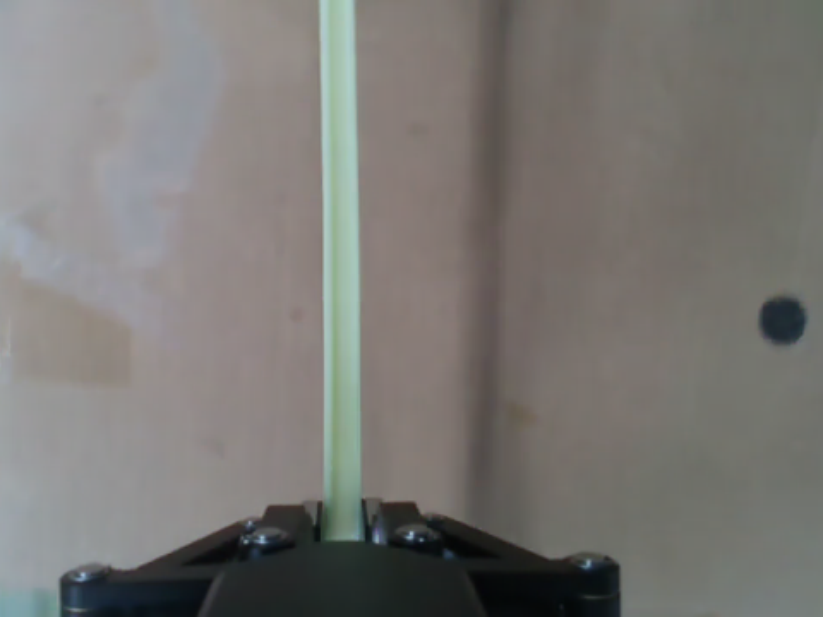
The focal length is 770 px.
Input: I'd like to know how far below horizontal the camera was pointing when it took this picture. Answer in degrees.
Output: 77°
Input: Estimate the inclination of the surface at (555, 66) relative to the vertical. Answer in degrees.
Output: 90°
